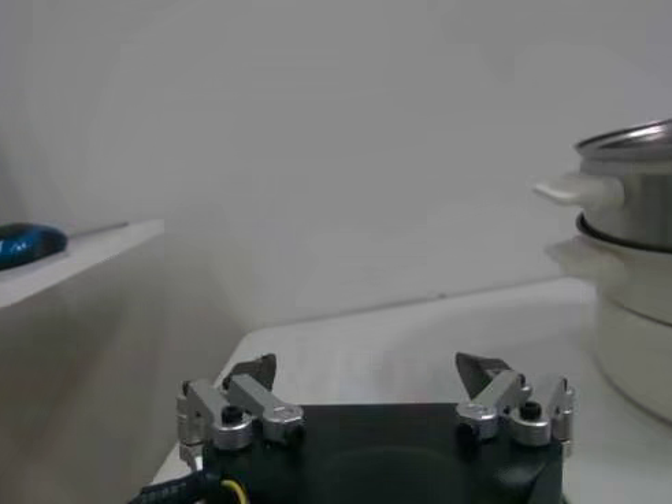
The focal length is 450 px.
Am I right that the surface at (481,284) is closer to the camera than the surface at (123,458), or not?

Yes

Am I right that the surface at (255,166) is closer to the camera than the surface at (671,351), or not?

No

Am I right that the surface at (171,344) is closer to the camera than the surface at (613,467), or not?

No

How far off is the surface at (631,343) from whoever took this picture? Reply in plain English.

Close to 14.0 inches.

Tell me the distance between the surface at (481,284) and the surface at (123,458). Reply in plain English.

27.4 inches

